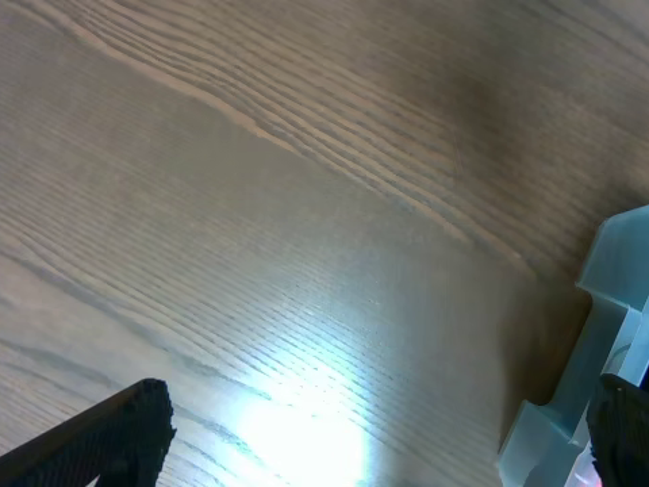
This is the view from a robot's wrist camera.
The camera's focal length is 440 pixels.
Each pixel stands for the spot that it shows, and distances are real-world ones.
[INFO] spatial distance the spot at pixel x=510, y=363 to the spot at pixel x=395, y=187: 172 mm
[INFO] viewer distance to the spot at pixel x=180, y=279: 375 mm
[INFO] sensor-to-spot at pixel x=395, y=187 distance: 355 mm
